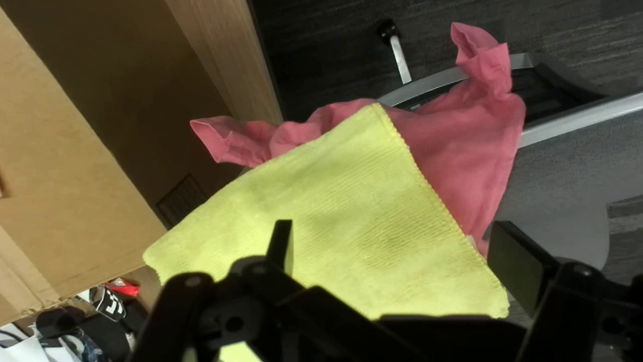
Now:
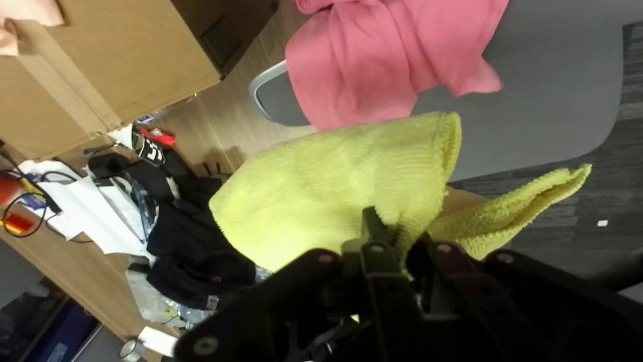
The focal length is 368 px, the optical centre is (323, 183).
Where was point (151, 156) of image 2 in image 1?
[111, 309]
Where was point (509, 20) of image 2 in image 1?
[503, 202]
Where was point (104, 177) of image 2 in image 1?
[52, 337]
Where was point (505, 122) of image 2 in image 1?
hidden
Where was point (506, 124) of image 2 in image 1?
hidden
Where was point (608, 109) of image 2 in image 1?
[597, 234]
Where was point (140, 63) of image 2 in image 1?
[86, 234]
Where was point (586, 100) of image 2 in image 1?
[574, 227]
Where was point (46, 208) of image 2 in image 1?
out of view
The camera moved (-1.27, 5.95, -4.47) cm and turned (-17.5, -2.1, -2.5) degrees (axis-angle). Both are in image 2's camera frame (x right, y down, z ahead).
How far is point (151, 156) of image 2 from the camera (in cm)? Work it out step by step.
In image 1: (111, 309)
Lens distortion: small
Without the rotation = (111, 309) rotated by (17.5, 2.1, 2.5) degrees = (136, 183)
Disparity in y = 183 − 156 = 27 px
Pixels from centre = 183 − 183 = 0 px
Depth = (focal length × move down − pixels from centre × move ahead) ÷ disparity = (368 × 5.95 − 0 × (-4.47)) ÷ 27 = (2189.6 − 0) ÷ 27 = 2189.6 ÷ 27 = 81.1 cm
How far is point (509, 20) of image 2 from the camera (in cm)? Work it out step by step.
In image 1: (503, 202)
Lens distortion: small
Without the rotation = (503, 202) rotated by (17.5, 2.1, 2.5) degrees = (527, 96)
Disparity in y = 96 − 20 = 76 px
Pixels from centre = 96 − 183 = -87 px
Depth = (focal length × move down − pixels from centre × move ahead) ÷ disparity = (368 × 5.95 − (-87) × (-4.47)) ÷ 76 = (2189.6 − 388.89) ÷ 76 = 1800.71 ÷ 76 = 23.7 cm
